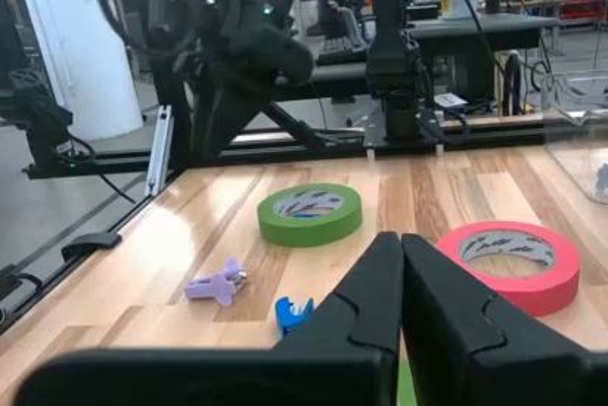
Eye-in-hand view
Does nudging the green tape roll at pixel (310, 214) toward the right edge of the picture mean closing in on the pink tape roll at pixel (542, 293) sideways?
yes
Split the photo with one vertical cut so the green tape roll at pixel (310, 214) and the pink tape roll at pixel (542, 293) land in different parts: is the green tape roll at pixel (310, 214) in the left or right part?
left
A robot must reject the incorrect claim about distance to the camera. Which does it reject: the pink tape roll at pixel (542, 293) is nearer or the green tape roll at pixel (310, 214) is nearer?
the green tape roll is nearer
